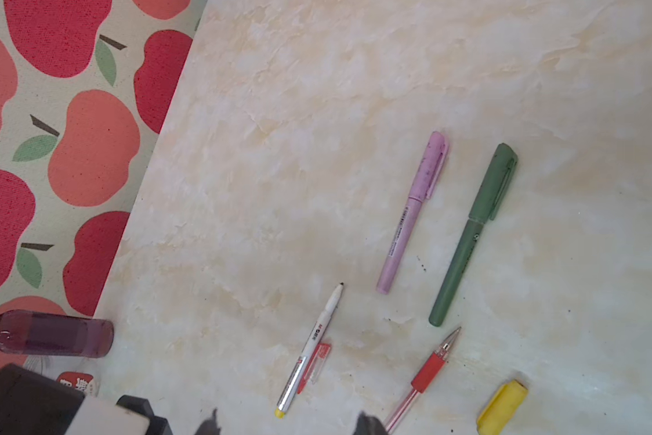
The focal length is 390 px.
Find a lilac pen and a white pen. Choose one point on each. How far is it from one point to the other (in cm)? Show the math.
Lilac pen: pixel (430, 168), depth ≈ 32.9 cm
White pen: pixel (333, 301), depth ≈ 36.2 cm
Offset in the image plane ≈ 13.6 cm
Depth offset = 36.2 - 32.9 = 3.3 cm
Distance = √(offset in the image plane² + depth offset²) = √(13.6² + 3.3²) = 14.0 cm
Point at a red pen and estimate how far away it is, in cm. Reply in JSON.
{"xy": [438, 359], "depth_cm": 28.8}
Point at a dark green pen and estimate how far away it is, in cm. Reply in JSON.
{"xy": [499, 173], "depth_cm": 29.2}
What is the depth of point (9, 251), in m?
0.599
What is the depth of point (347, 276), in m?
0.364
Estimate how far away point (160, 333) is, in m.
0.520
